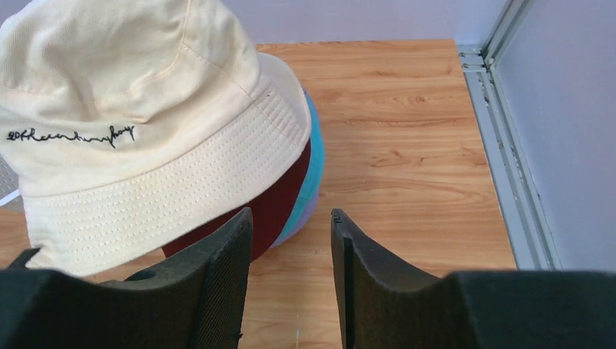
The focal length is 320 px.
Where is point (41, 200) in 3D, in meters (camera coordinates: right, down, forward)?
(-0.186, 0.018, 0.221)

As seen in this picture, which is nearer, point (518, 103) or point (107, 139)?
point (107, 139)

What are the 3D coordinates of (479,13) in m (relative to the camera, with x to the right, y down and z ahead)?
(0.312, -0.294, 0.584)

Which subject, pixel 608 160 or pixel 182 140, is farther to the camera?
pixel 608 160

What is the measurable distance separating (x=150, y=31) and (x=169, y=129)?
0.067 m

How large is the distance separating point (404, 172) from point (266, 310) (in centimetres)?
28.4

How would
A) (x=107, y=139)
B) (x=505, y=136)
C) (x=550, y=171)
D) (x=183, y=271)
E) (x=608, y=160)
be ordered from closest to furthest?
(x=183, y=271) → (x=107, y=139) → (x=608, y=160) → (x=550, y=171) → (x=505, y=136)

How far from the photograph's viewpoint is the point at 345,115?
21.93 inches

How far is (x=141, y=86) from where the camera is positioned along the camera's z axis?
23.2 cm

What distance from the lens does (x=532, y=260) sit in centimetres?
45.5

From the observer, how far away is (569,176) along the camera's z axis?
45.9 centimetres

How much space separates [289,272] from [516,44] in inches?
21.97

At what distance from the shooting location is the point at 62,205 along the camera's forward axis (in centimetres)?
21.8

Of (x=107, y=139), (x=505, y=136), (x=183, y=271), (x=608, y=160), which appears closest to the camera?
(x=183, y=271)

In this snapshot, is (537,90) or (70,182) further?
(537,90)

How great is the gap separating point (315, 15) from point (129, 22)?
17.78 inches

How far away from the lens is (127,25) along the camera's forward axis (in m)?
0.207

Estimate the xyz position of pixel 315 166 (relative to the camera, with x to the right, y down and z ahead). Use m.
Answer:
(0.007, -0.009, 0.342)

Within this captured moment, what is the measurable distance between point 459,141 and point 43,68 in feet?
1.722

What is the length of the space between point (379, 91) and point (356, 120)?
3.06 inches

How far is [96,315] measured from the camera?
0.133ft

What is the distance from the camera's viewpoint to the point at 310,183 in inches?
13.17

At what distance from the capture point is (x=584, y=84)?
0.429 metres
